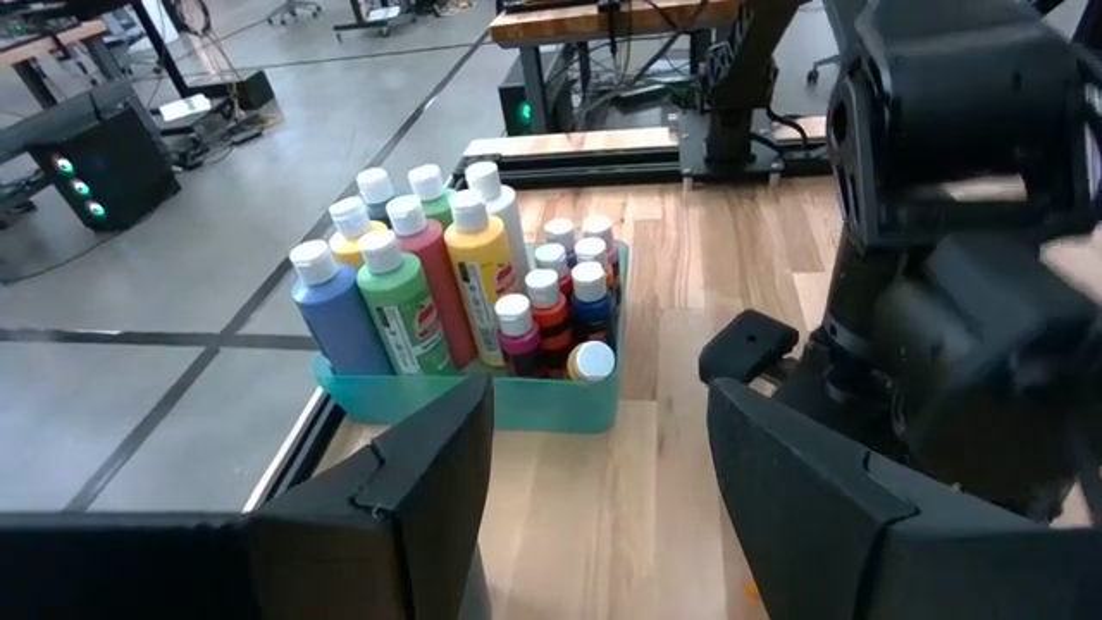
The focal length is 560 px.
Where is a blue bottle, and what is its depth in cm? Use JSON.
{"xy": [328, 295], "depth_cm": 40.5}
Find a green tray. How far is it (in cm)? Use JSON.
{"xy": [548, 405], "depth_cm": 42.8}
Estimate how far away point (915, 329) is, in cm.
20.3
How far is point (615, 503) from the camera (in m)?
0.397
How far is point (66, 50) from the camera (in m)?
2.647
